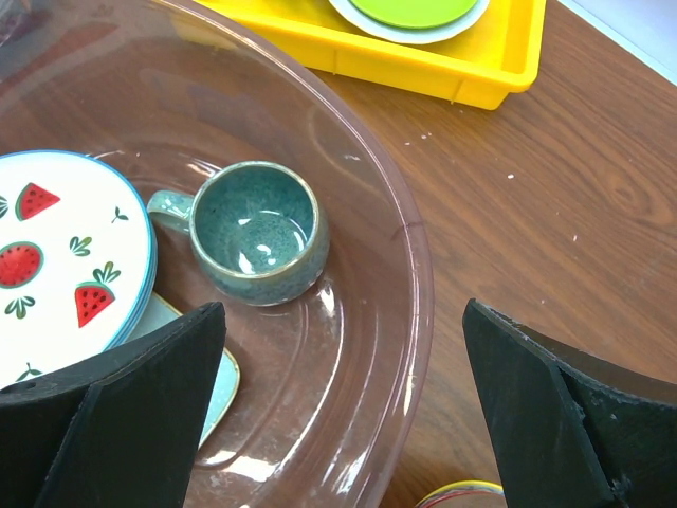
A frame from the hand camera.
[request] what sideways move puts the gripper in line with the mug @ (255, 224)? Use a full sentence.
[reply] The left/right displacement of the mug @ (255, 224) relative to the tool tip is 8.1 cm to the left.
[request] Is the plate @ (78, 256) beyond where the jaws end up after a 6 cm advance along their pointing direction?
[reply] yes
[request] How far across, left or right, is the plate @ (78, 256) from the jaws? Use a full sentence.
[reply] The lateral move that lines the hand up with the plate @ (78, 256) is 21.1 cm to the left.
